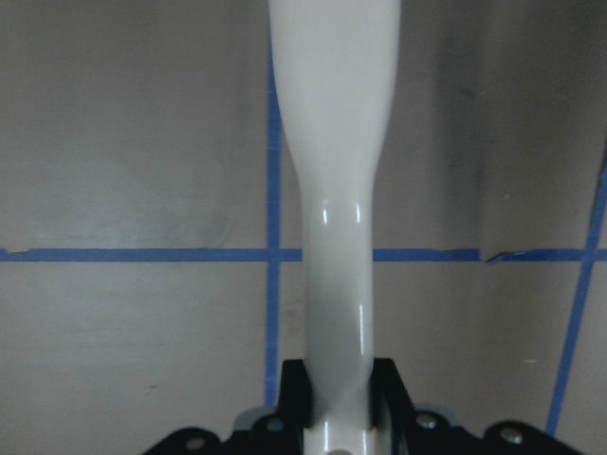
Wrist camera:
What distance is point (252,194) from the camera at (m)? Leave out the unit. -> 0.308
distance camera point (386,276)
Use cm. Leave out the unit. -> 32.9
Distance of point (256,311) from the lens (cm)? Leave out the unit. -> 33.1
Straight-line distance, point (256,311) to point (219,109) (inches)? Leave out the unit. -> 5.9
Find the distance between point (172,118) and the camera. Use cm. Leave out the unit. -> 29.1
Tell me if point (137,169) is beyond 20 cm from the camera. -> Yes
